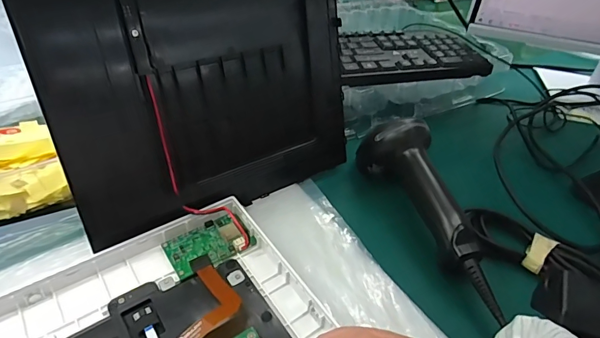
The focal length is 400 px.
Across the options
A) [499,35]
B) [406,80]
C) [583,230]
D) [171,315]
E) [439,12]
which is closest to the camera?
[171,315]

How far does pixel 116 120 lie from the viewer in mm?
285

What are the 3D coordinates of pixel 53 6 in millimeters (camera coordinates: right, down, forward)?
(-146, -97, 245)

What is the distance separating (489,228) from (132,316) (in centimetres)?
30.5

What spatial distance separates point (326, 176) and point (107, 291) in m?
0.22

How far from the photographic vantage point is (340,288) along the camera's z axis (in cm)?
31.7

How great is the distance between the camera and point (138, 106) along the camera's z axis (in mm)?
293

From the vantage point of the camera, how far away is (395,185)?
40.1cm

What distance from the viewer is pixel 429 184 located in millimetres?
358

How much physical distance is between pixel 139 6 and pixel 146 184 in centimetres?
12.7

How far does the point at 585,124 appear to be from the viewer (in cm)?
50.4

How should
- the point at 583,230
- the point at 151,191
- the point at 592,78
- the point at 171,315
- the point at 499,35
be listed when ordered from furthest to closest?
the point at 592,78, the point at 499,35, the point at 583,230, the point at 151,191, the point at 171,315

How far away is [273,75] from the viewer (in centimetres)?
35.1

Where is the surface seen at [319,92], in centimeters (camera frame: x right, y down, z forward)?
(1.9, -7.4, 37.8)

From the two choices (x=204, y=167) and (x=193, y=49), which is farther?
(x=204, y=167)

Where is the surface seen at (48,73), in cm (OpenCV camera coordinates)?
(-15.3, -5.9, 25.5)

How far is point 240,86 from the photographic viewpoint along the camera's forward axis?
33.8 cm

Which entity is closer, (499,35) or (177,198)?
(177,198)

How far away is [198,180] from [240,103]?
73 mm

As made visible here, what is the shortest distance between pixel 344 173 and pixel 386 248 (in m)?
0.10

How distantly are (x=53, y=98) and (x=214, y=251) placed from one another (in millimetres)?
155

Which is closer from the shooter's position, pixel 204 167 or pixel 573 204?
pixel 204 167

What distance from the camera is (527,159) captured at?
468 mm
